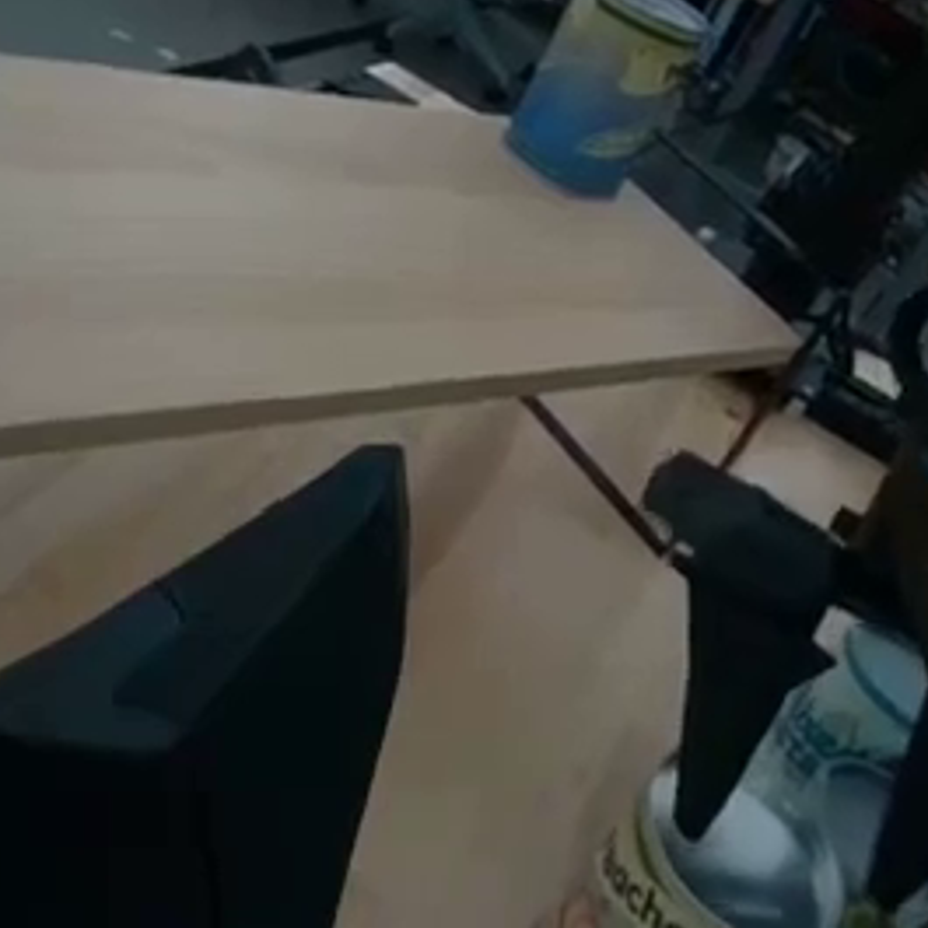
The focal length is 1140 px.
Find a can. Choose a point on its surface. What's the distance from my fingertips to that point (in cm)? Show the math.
Where the fingertips would meet: pixel (672, 509), depth ≈ 11.0 cm
Can: pixel (625, 40), depth ≈ 52.4 cm
Ahead = object depth - fingertip depth = 52.4 - 11.0 = 41.4 cm
Right of the fingertips ≈ 1.6 cm
Down from the fingertips ≈ -14.4 cm
Straight-line distance = √(ahead² + right² + down²) = √(41.4² + 1.6² + (-14.4)²) = 43.9 cm
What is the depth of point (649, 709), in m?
0.512
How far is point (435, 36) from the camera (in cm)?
368.4
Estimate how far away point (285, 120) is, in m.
0.480
